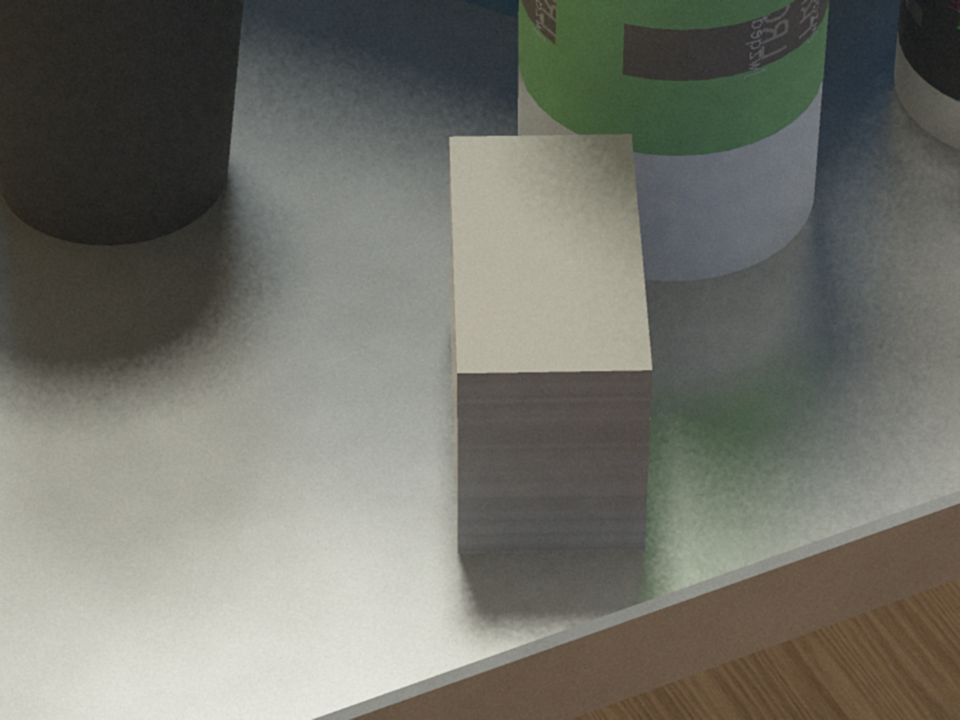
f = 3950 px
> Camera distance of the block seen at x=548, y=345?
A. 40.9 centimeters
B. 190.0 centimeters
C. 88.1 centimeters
C. 88.1 centimeters
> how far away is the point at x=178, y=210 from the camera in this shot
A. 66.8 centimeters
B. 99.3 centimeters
B. 99.3 centimeters
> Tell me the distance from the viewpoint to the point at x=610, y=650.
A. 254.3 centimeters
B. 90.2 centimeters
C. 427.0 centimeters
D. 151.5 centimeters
B. 90.2 centimeters
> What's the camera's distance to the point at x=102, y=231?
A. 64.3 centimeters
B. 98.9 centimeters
B. 98.9 centimeters
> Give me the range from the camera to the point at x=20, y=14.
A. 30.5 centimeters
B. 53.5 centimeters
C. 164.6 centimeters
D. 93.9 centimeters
D. 93.9 centimeters
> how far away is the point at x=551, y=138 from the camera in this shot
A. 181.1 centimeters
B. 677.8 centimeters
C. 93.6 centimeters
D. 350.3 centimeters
C. 93.6 centimeters
